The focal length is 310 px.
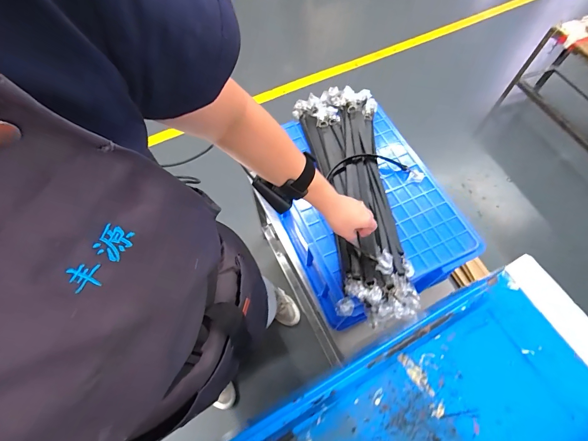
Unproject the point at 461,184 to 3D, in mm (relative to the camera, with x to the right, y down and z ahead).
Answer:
(874, -187, 1631)

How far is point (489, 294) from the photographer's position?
449mm

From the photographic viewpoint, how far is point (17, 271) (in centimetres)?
13.8

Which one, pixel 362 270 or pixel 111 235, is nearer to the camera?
pixel 111 235

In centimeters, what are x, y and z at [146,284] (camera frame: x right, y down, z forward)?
(-8.6, 3.7, 18.1)

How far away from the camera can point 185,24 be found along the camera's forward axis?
0.182 m

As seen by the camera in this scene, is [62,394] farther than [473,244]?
No

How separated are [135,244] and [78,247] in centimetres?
2.7

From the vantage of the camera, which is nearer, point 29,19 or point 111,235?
point 29,19

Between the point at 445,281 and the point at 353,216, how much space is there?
0.508 metres

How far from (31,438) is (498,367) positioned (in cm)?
48.3

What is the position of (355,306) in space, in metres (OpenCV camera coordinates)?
(0.122, 0.171, 0.621)

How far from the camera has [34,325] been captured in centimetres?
15.0

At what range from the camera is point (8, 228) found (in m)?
0.131

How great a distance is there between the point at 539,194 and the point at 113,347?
2277 millimetres

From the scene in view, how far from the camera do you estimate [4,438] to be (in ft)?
0.526

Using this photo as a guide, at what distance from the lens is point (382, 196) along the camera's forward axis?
2.381 feet

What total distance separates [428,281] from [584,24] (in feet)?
5.891

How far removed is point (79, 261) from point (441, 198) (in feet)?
2.409

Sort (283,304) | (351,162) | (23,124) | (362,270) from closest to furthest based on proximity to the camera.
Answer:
1. (23,124)
2. (362,270)
3. (351,162)
4. (283,304)

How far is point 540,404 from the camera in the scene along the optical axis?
38.8cm

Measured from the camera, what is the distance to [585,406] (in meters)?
0.387

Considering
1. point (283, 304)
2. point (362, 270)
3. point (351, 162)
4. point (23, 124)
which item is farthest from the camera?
point (283, 304)
